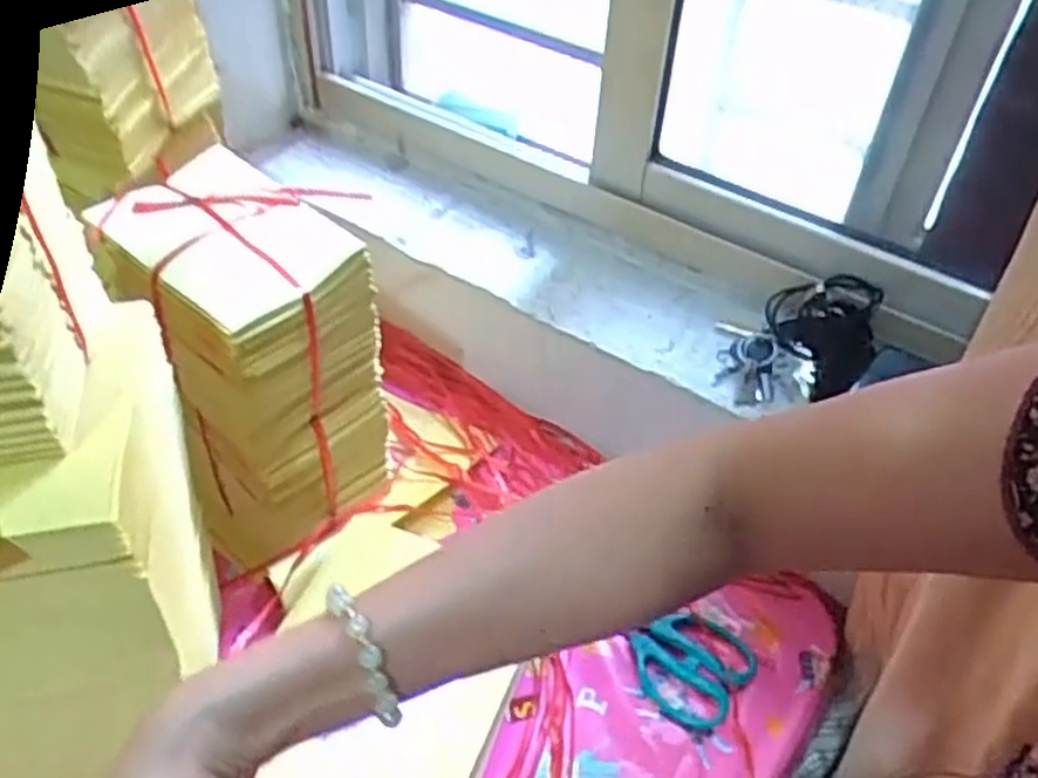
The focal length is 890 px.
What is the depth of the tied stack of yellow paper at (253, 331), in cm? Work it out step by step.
Edges: (193, 158), (344, 514)
Real size ≈ 30.6 cm
Apparent size = √((344 - 193)² + (514 - 158)²) = 387 px
Distance = focal length × real size / apparent size = 890 × 30.6 / 387 = 70.4 cm
